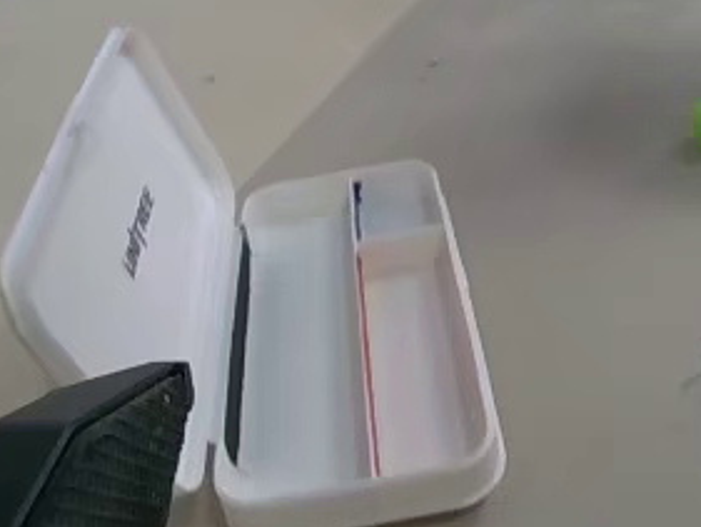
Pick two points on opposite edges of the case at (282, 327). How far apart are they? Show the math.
Real span: about 13.1 cm
Endpoints: (26, 210), (498, 426)
Apparent span = sqrt((498 - 26)^2 + (426 - 210)^2) = 519 px
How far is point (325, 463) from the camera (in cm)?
28.5
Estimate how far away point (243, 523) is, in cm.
25.8
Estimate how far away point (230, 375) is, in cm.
32.3
